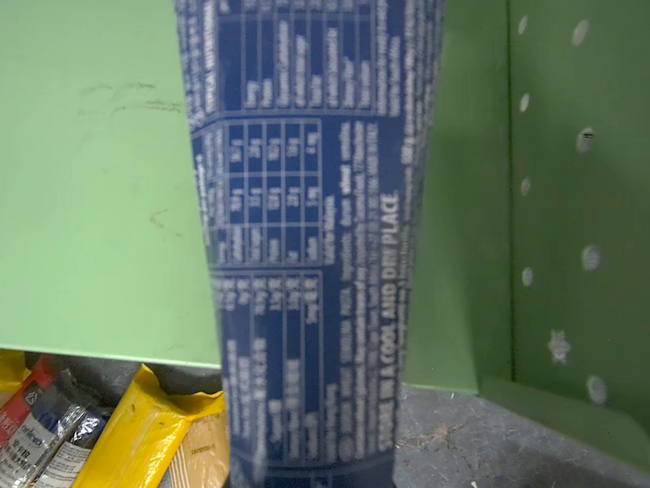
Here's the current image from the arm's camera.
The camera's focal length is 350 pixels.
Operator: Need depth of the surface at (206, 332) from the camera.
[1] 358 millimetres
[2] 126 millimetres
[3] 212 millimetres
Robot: [2] 126 millimetres
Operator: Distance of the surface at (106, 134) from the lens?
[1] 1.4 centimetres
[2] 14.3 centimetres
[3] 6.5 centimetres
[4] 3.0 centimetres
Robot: [2] 14.3 centimetres
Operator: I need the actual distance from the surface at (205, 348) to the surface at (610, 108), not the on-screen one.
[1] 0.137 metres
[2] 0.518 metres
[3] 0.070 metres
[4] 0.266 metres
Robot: [1] 0.137 metres
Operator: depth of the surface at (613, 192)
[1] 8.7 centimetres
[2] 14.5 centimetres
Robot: [1] 8.7 centimetres
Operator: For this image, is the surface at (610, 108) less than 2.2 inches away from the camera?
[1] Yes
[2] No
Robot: [2] No
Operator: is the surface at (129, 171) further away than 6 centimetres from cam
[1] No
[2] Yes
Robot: [2] Yes
